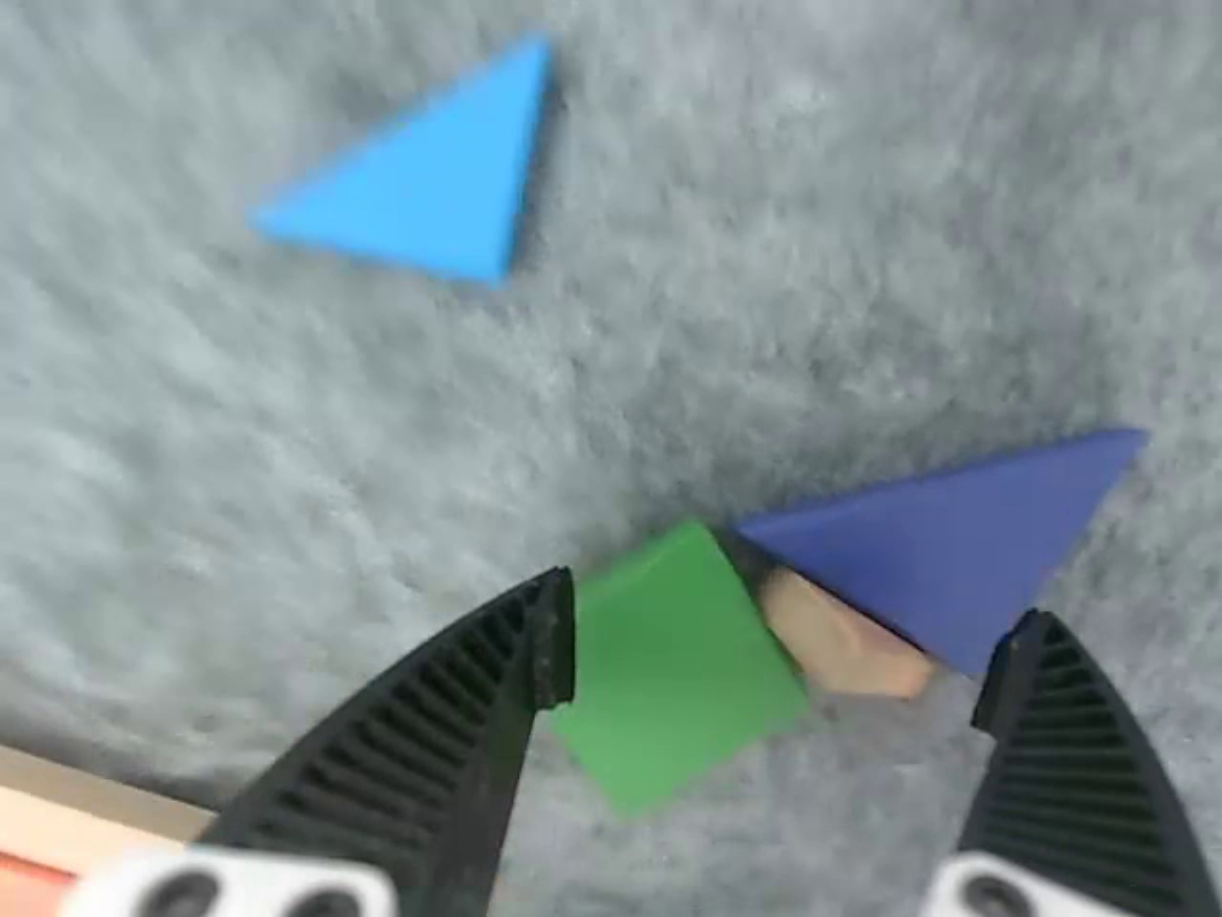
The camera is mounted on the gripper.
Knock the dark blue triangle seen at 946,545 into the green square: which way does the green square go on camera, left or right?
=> left
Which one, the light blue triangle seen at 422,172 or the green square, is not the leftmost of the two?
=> the green square
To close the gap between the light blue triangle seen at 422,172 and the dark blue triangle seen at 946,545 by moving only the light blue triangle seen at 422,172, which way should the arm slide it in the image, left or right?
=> right
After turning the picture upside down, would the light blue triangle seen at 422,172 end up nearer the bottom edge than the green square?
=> yes
